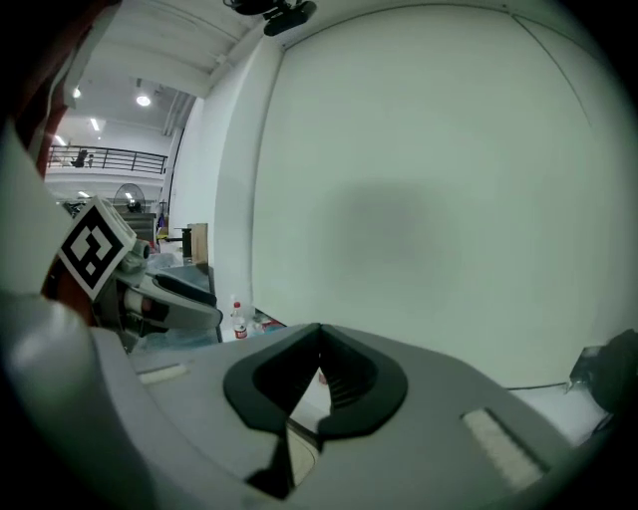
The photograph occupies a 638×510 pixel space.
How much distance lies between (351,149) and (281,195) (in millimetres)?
368

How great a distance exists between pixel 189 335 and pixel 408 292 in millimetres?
990

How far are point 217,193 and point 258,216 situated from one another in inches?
9.57

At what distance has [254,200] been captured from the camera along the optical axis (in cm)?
79.0

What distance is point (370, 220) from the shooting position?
0.468m

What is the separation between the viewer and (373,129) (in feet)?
1.405

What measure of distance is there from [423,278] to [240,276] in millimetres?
873

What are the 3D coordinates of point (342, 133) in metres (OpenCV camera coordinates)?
(0.084, -0.458, 0.489)

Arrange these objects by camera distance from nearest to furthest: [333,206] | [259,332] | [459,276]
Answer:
[459,276], [333,206], [259,332]

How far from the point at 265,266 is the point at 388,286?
1.962 feet

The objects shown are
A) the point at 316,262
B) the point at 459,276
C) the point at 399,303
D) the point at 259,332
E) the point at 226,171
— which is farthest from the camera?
the point at 259,332

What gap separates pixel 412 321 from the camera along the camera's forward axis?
1.350 feet

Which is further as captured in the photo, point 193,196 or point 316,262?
point 193,196

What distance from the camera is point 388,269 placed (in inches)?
17.64

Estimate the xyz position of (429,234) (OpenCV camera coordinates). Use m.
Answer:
(0.312, -0.052, 0.377)

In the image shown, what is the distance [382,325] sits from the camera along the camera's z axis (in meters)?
0.464

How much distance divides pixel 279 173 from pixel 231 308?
0.781 meters

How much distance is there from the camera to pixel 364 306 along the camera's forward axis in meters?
0.497

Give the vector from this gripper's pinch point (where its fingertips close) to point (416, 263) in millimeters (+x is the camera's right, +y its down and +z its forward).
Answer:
(290, -20, 296)

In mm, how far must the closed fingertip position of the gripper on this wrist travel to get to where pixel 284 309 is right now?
670

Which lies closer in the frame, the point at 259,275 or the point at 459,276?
the point at 459,276

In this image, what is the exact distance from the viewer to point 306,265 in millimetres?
618

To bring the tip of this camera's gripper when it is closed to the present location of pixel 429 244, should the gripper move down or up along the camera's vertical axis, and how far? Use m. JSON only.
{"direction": "up", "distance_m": 0.076}

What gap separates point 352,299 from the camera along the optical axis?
0.519 metres

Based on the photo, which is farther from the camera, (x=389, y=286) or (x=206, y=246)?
(x=206, y=246)

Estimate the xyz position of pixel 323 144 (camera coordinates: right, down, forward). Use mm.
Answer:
(11, -439, 536)

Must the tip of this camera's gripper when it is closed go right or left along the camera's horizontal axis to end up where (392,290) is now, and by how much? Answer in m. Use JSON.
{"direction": "right", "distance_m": 0.234}
